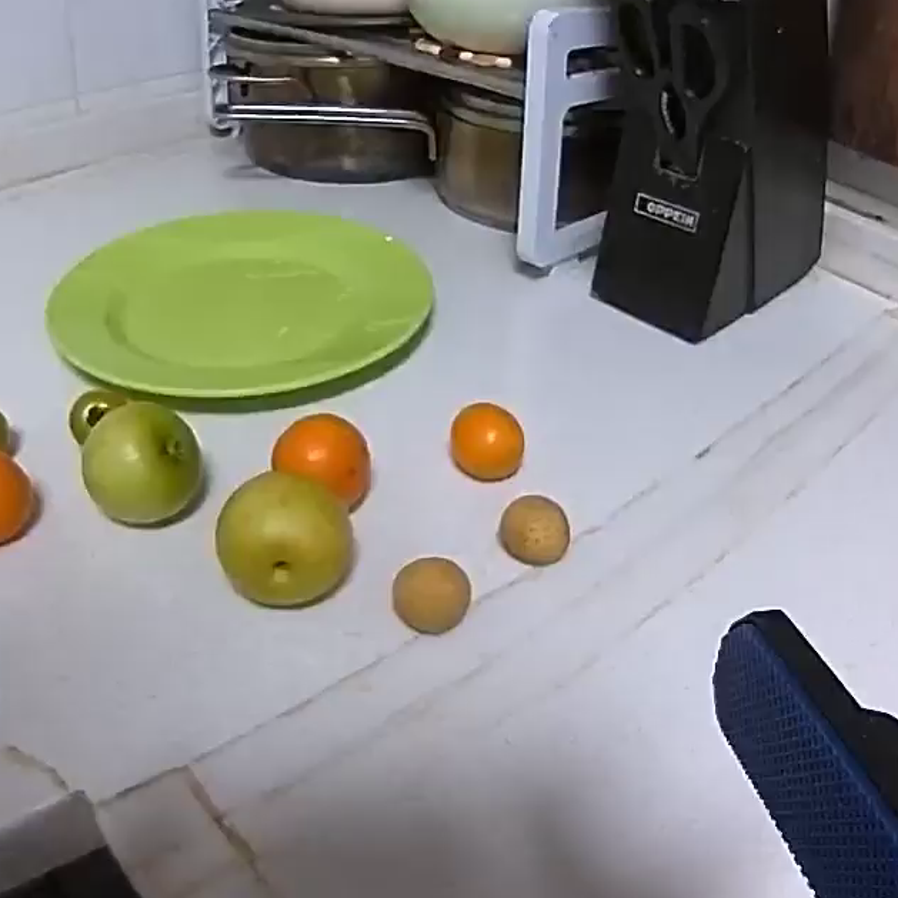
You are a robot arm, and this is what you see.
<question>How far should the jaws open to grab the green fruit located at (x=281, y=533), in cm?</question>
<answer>4.8 cm</answer>
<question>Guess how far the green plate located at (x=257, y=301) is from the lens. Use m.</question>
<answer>0.519 m</answer>
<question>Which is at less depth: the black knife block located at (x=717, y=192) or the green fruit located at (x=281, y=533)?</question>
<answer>the green fruit</answer>
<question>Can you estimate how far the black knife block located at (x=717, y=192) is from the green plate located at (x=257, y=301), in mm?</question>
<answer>271 mm</answer>
